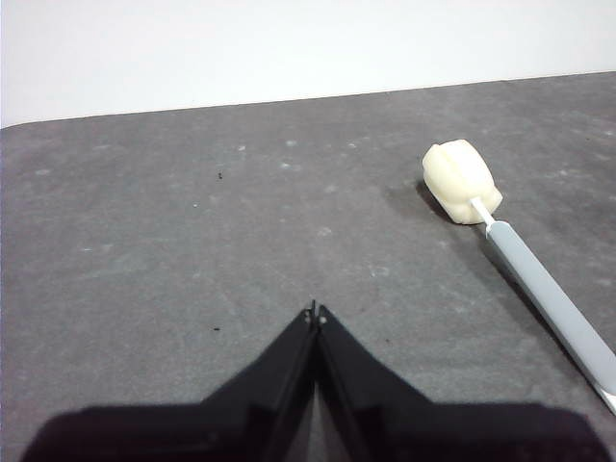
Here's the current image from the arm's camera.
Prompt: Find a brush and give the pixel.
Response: x=521, y=259

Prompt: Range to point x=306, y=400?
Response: 11.3cm.

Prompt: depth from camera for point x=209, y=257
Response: 36.1cm.

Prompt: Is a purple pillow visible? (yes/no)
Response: No.

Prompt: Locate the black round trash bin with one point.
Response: Not in the image.

